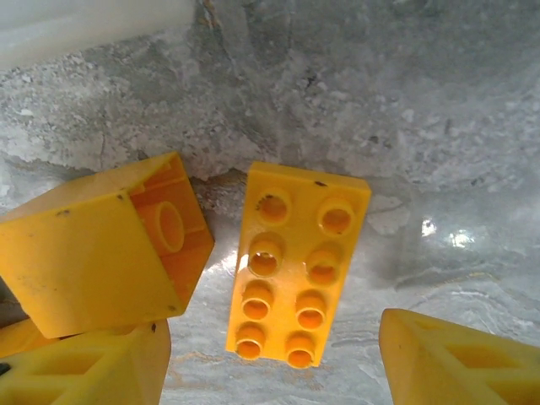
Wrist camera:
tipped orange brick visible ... 1
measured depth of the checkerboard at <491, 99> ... checkerboard not found
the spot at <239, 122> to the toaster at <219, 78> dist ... toaster not visible
